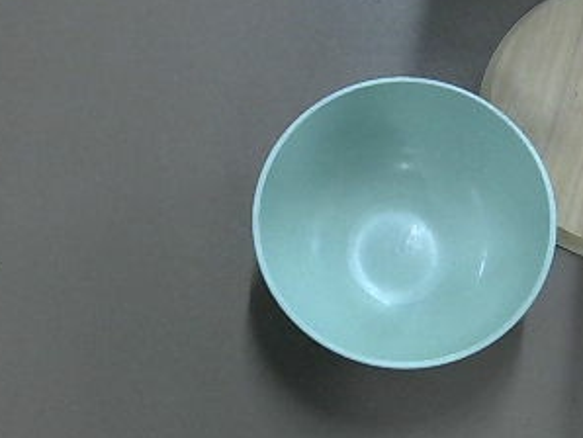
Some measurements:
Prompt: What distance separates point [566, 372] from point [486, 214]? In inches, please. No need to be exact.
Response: roughly 3 in

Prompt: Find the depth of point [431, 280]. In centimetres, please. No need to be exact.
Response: Point [431, 280] sits about 43 cm away.

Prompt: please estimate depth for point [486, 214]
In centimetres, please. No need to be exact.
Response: 43 cm from the camera.

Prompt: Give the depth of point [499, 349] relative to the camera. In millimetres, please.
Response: 432 mm.

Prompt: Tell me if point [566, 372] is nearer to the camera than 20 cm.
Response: no

